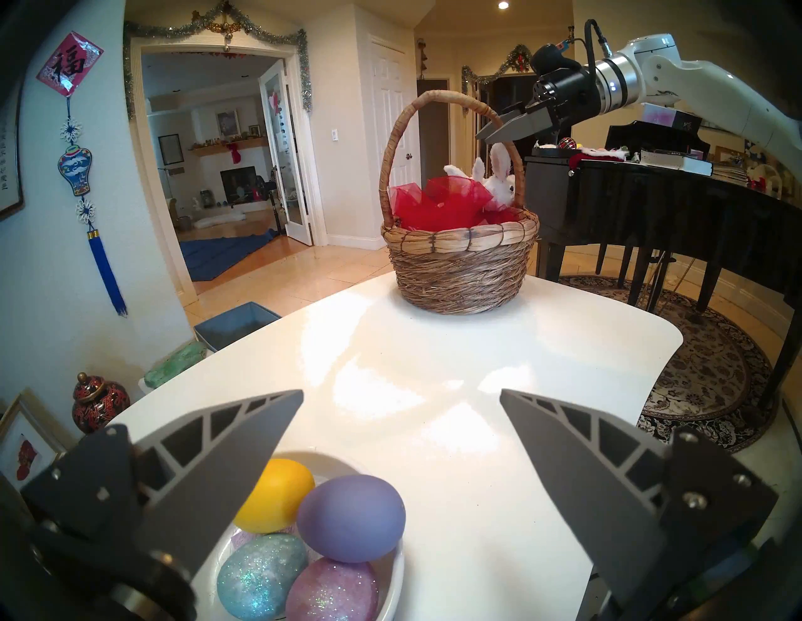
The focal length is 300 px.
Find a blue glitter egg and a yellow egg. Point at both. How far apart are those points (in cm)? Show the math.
Blue glitter egg: pixel (261, 572), depth ≈ 12.6 cm
Yellow egg: pixel (277, 494), depth ≈ 15.2 cm
Difference across the image ≈ 3.1 cm
Depth difference = 15.2 - 12.6 = 2.6 cm
Distance = √(difference across the image² + depth difference²) = √(3.1² + 2.6²) = 4.0 cm
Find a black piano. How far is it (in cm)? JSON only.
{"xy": [651, 195], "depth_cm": 86.1}
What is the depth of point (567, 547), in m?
0.170
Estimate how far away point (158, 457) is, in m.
0.059
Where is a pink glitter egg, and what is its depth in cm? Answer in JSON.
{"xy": [331, 587], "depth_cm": 11.8}
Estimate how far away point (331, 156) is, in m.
3.008
